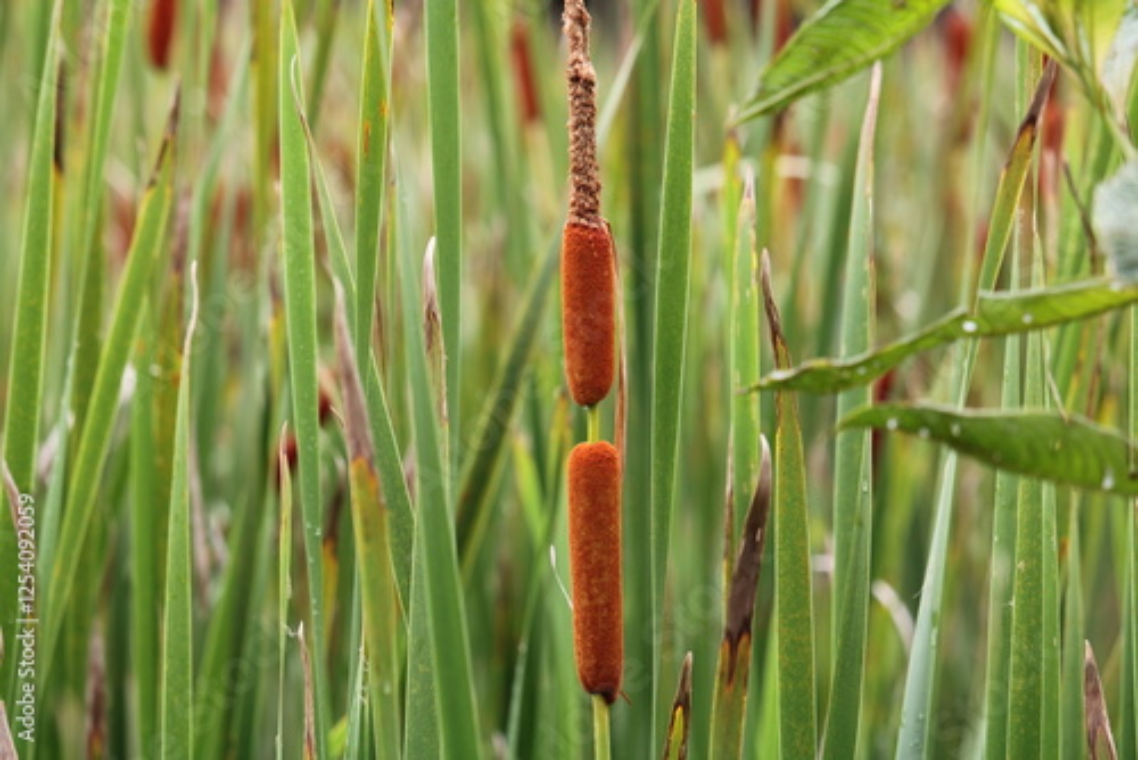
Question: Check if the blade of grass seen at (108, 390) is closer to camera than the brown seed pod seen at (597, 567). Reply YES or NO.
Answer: NO

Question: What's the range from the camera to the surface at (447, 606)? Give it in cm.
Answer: 95.8 centimetres

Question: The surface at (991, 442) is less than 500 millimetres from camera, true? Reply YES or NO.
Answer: NO

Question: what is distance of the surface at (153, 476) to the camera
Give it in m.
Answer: 1.441 metres

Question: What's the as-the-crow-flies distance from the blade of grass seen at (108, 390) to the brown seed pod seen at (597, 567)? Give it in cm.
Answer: 44.2 centimetres

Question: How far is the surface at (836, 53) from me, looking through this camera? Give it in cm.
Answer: 86.6 centimetres

